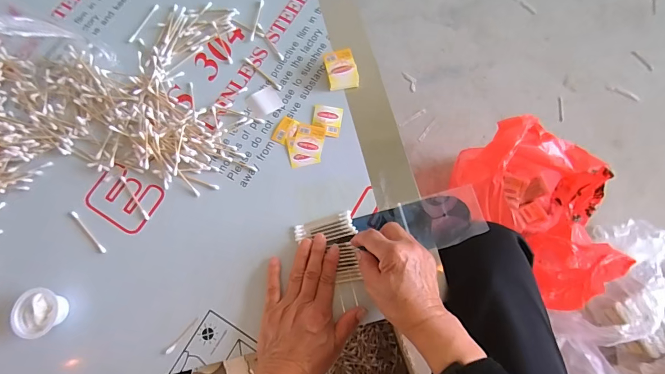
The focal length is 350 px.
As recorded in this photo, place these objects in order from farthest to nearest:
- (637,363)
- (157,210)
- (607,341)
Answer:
1. (637,363)
2. (607,341)
3. (157,210)

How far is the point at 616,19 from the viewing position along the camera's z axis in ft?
3.340

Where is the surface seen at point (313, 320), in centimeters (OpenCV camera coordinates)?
(-2.1, 14.6, 38.7)

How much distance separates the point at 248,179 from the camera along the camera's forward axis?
0.468m

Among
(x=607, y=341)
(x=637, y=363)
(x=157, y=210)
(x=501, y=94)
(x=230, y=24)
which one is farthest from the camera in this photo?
(x=501, y=94)

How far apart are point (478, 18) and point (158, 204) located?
1.038 metres

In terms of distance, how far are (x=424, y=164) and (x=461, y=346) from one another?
66.3cm

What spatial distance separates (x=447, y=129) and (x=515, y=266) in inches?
24.86

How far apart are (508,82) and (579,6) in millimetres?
331

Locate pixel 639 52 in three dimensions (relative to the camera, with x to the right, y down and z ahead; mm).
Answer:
(875, -384, 1001)

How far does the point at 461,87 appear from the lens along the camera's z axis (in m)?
0.992

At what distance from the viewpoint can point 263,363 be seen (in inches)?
15.03

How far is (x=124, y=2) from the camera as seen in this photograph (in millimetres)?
545

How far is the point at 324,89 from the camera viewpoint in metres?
0.494

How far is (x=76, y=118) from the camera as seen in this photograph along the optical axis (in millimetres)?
485

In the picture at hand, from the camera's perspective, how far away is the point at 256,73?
1.662ft

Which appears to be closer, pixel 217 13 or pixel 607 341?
pixel 217 13

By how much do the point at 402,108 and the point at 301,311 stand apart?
72.0 cm

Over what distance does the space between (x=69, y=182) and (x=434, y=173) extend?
766 millimetres

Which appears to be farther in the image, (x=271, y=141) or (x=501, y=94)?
(x=501, y=94)

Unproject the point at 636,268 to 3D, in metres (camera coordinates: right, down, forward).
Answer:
(0.592, 0.158, 0.685)

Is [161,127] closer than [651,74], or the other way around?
[161,127]

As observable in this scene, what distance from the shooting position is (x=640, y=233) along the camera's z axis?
2.586 feet
